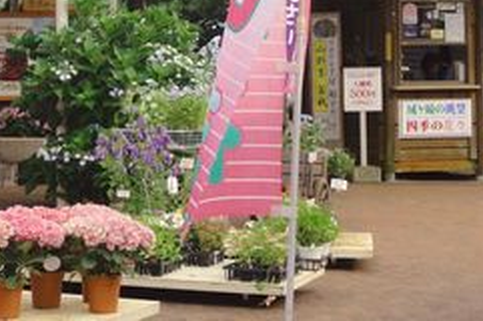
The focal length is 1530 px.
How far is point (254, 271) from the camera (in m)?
9.039
